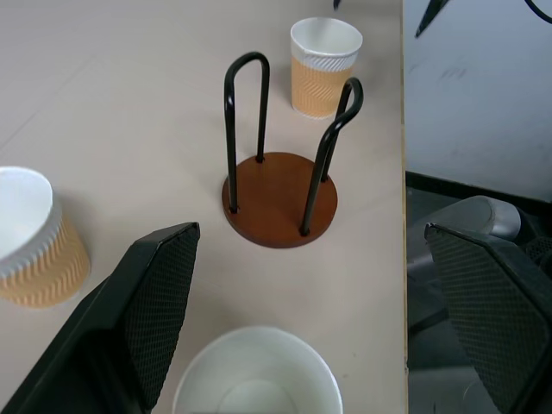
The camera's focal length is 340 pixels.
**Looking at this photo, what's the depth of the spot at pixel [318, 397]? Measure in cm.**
17.2 centimeters

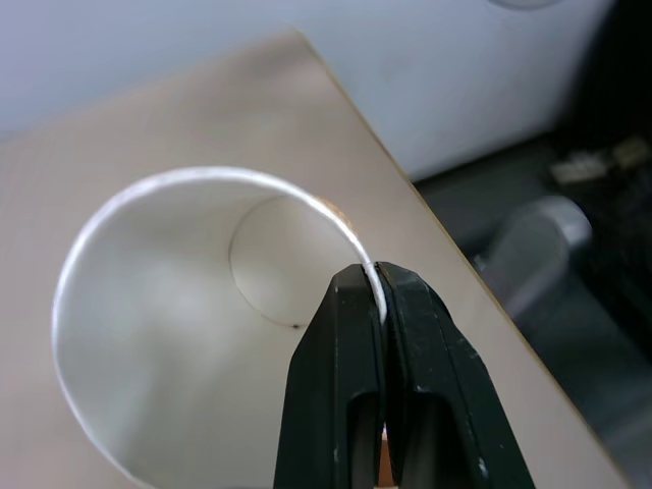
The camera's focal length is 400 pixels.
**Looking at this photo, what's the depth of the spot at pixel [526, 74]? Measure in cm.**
93.0 centimeters

